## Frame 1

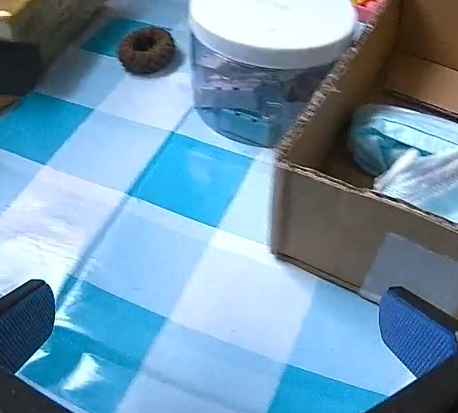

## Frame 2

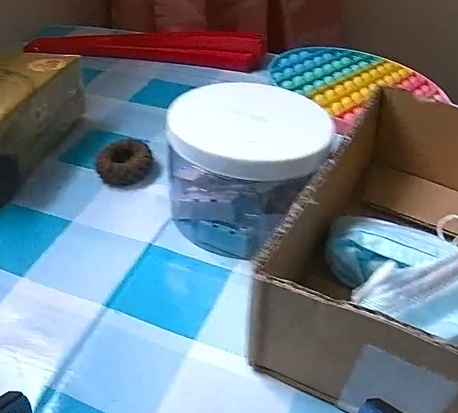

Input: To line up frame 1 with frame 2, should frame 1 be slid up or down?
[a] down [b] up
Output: a
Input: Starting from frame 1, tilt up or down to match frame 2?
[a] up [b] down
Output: a
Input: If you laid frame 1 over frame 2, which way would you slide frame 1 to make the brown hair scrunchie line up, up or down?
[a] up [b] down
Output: b
